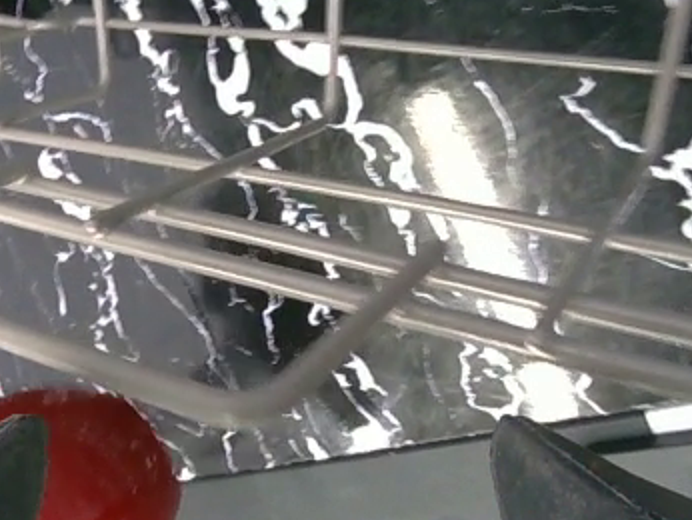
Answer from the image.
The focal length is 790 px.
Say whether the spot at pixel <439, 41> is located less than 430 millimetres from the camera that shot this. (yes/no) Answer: Yes.
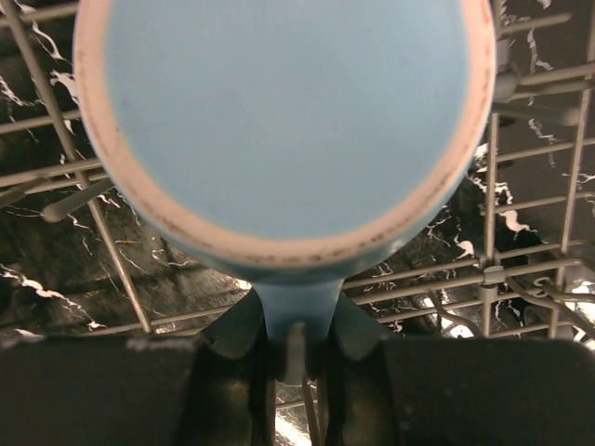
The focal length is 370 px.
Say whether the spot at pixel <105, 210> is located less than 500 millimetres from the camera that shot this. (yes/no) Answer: Yes.
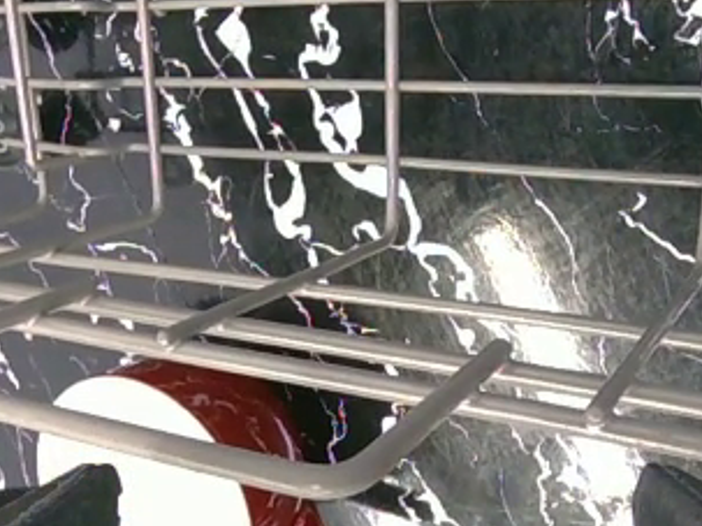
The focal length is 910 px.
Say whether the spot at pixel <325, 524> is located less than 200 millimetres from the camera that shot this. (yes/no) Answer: No.
